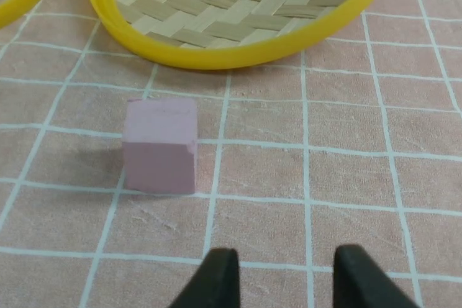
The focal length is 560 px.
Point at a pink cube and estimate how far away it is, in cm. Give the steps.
Pixel: (161, 130)
Opposite edges: (159, 99), (159, 192)
Size in pixels = 192 - 99 = 93 px
Physical size ~ 4.7 cm
Depth = focal length * physical size / size in pixels = 560 * 4.7 / 93 = 28.3 cm
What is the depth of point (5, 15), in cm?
38.3
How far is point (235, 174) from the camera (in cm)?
29.9
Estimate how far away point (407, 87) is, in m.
0.367
